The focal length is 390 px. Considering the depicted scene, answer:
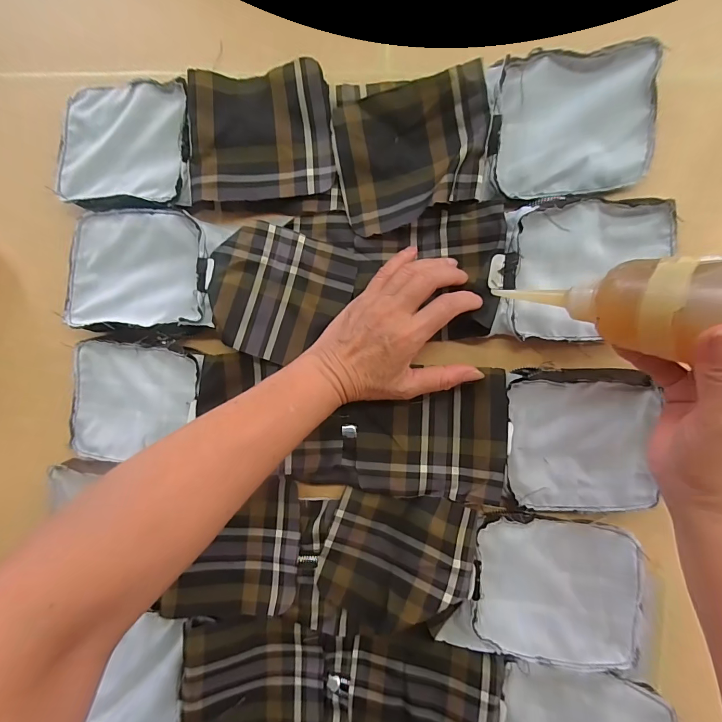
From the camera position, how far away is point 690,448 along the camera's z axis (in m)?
0.23

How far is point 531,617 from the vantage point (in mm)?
320

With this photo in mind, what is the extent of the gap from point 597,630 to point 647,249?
313 millimetres

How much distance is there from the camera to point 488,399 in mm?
325

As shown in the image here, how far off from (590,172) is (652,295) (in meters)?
0.16

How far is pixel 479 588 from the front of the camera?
1.050 ft

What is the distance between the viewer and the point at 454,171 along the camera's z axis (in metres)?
0.31

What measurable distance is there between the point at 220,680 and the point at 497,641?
9.51 inches

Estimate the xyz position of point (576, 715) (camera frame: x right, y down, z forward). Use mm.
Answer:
(177, 291, 316)

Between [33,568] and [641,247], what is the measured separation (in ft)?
1.44

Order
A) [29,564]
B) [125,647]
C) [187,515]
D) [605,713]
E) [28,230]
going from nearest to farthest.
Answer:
[29,564], [187,515], [605,713], [125,647], [28,230]

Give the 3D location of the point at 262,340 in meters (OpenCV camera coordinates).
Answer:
(-0.088, -0.018, 0.344)

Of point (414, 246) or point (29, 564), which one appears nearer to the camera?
point (29, 564)

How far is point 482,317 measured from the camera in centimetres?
32.2

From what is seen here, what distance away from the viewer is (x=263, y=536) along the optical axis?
35.5 cm

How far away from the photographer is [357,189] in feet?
1.14

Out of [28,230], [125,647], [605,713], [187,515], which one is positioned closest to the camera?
[187,515]

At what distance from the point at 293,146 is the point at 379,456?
0.29 m

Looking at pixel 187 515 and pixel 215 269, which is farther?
pixel 215 269

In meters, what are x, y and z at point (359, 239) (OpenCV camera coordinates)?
(-0.002, -0.110, 0.350)

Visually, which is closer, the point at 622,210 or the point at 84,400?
the point at 622,210

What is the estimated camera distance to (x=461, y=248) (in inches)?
13.22

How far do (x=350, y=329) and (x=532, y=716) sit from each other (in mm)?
357
